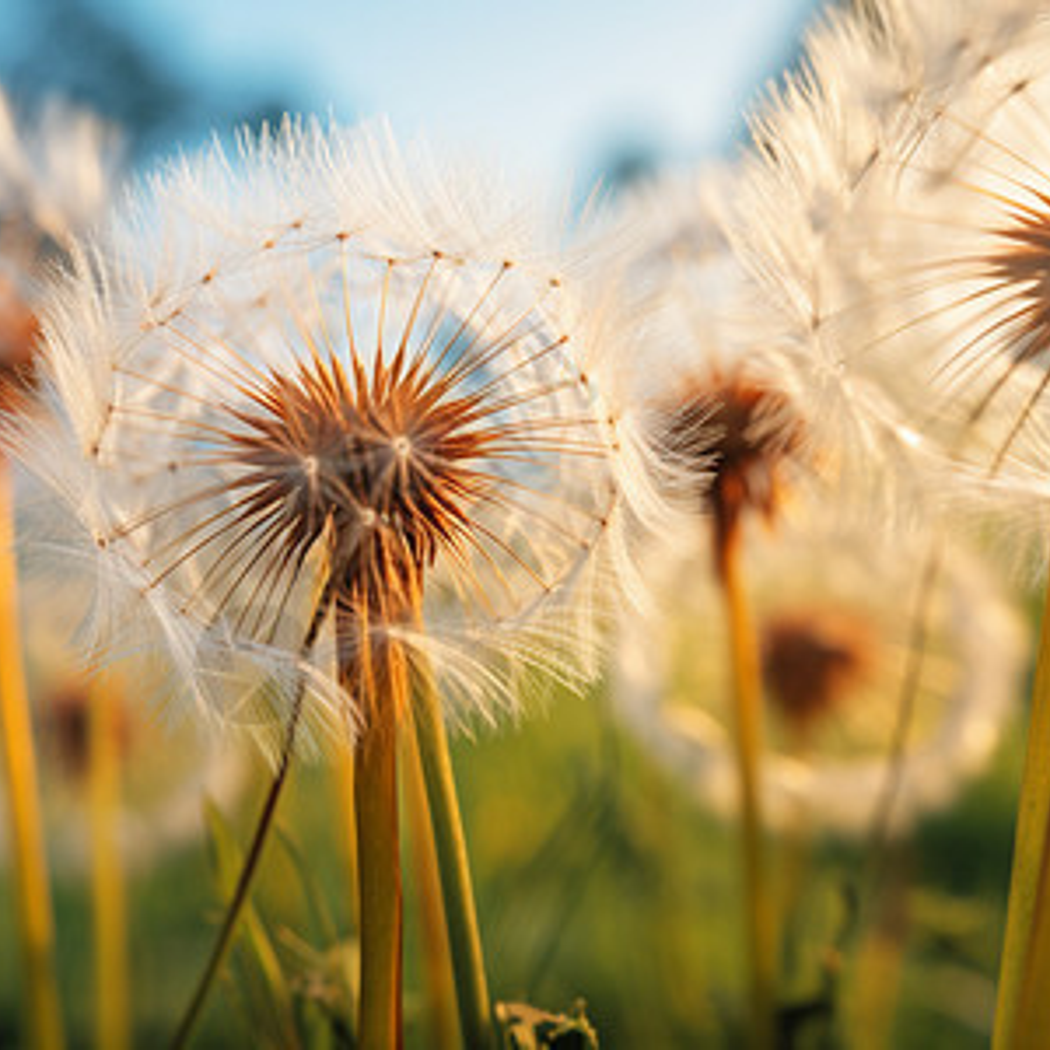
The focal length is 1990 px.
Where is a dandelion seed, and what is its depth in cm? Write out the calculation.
Position in the image: (330, 425)
Opposite edges: (85, 264), (582, 600)
Apparent span = √((582 - 85)² + (600 - 264)²) = 600 px
Physical span ≈ 4.6 cm
Depth = focal length · physical span / apparent span = 1990 · 4.6 / 600 = 15.3 cm
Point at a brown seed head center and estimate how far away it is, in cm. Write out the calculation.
Position in the image: (362, 470)
Opposite edges: (250, 393), (463, 533)
Apparent span = √((463 - 250)² + (533 - 393)²) = 255 px
Physical span ≈ 1.9 cm
Depth = focal length · physical span / apparent span = 1990 · 1.9 / 255 = 14.8 cm
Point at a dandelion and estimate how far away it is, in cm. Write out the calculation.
Position in the image: (834, 677)
Opposite edges: (617, 698), (1023, 656)
Apparent span = √((1023 - 617)² + (698 - 656)²) = 408 px
Physical span ≈ 4.8 cm
Depth = focal length · physical span / apparent span = 1990 · 4.8 / 408 = 23.4 cm
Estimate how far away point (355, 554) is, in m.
0.143
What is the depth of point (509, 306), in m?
0.153
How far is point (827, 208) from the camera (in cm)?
14.6
